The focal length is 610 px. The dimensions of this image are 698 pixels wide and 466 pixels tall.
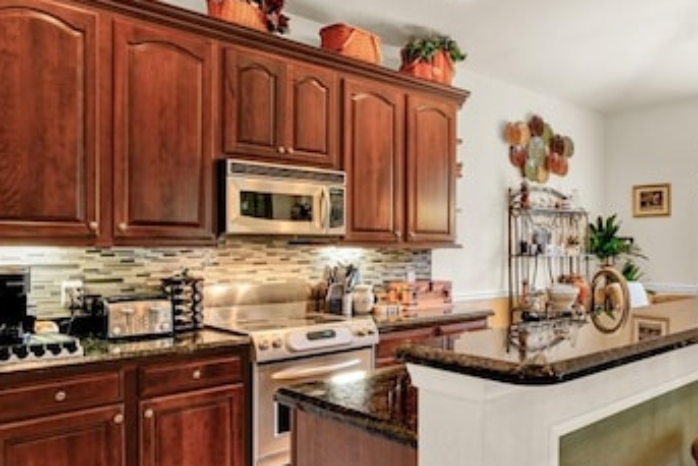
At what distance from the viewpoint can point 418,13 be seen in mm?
4053

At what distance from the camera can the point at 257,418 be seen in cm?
301

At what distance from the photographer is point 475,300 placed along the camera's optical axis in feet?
16.1

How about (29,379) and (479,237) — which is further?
(479,237)

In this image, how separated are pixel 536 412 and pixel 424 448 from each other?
10.2 inches

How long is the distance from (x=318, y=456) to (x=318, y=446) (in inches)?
1.0

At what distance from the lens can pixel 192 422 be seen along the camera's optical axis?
2.85 meters

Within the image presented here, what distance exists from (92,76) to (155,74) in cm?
28

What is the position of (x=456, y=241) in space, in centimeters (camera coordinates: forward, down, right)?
(465, 7, 86)

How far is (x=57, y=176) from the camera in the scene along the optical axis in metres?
2.80

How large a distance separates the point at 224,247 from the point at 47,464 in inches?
57.8

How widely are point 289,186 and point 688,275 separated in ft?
13.7

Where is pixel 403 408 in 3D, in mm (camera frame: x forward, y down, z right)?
(1491, 438, 142)

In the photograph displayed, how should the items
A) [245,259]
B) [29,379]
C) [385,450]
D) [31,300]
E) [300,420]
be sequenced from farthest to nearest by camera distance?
[245,259] > [31,300] > [29,379] > [300,420] > [385,450]

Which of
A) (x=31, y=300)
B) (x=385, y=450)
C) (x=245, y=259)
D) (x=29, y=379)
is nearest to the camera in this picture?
(x=385, y=450)

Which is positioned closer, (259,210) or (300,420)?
(300,420)

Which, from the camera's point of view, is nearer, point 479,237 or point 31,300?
point 31,300

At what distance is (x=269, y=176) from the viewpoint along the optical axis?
3367mm

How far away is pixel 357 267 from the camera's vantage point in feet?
13.5

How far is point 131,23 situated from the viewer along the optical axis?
9.92 ft

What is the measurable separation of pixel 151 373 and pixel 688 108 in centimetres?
529

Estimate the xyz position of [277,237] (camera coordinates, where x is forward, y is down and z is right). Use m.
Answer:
(3.43, 0.03, -0.36)

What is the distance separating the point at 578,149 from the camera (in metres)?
5.91
